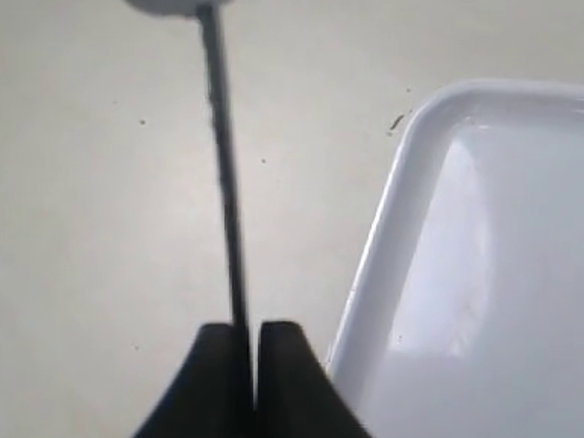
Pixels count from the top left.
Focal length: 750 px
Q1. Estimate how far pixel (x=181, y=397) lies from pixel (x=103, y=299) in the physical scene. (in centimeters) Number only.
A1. 26.8

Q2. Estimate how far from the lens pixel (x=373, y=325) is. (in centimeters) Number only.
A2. 29.2

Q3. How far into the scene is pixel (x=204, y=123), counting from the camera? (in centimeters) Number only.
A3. 36.2

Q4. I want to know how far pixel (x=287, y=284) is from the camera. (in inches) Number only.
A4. 12.3

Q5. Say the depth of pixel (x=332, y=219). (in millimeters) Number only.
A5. 313

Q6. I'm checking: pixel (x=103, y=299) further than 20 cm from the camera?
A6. Yes

